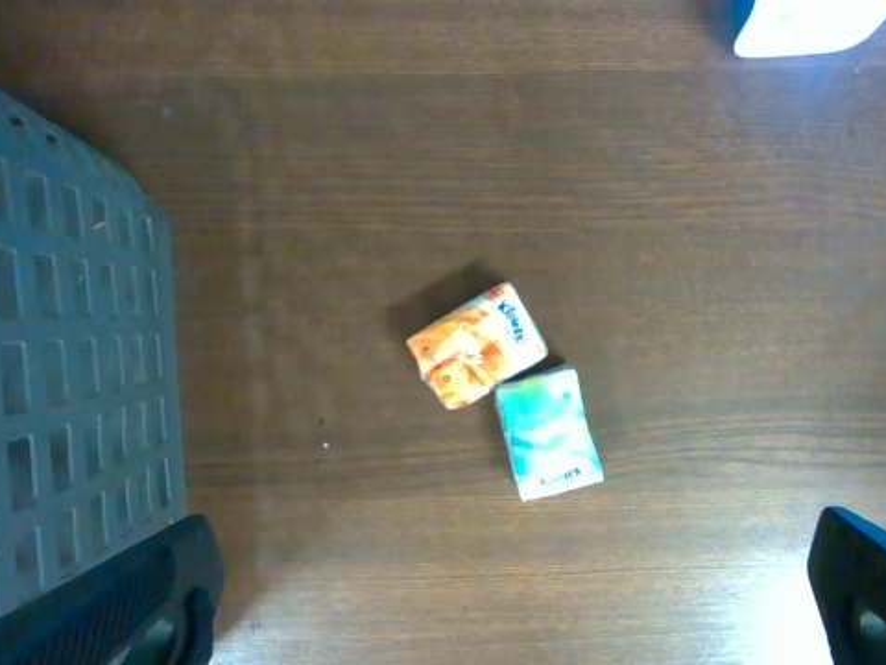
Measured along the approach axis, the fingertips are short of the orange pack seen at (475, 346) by 262 millimeters.
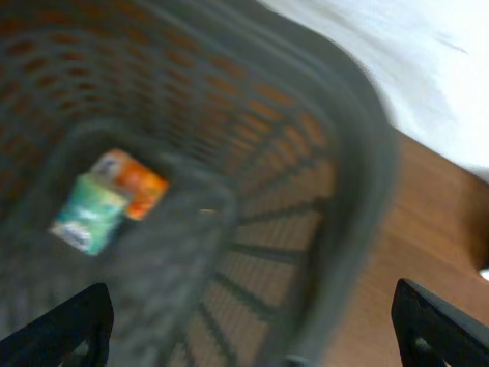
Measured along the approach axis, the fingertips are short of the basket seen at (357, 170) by 95 millimeters.
